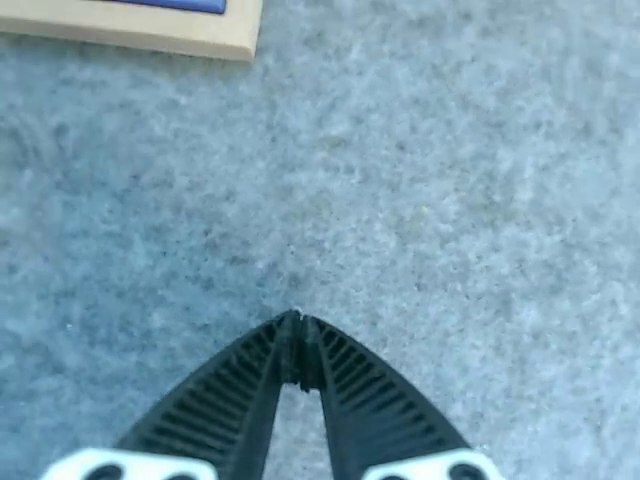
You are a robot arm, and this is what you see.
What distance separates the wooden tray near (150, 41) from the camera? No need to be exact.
About 0.14m.

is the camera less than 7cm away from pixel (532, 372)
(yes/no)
no

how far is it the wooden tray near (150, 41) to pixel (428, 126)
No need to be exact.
Looks like 0.09m.

